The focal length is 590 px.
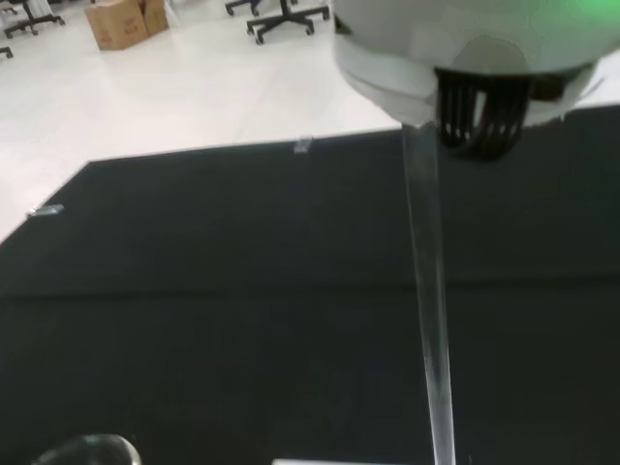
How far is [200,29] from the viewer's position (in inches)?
194.33

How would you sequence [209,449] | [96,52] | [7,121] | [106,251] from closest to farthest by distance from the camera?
[209,449] → [106,251] → [7,121] → [96,52]

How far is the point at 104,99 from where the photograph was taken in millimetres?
3690

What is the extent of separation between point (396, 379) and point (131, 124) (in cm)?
301.4

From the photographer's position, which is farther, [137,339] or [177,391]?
[137,339]

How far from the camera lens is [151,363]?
19.38 inches

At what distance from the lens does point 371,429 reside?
0.395 metres

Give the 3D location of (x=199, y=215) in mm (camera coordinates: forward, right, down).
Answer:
(699, -134, -21)

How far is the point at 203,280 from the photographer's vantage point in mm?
581

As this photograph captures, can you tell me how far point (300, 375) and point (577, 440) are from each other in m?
0.191

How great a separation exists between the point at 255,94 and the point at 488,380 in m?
2.938

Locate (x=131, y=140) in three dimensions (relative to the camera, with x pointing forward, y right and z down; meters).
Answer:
(2.954, -0.901, -0.459)

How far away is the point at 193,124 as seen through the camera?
297.9 cm

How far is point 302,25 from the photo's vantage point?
14.210 feet

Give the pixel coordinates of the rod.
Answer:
(429,299)

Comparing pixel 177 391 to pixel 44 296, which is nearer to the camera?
pixel 177 391

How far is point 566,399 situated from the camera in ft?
1.270

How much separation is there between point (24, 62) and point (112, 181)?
16.625 ft
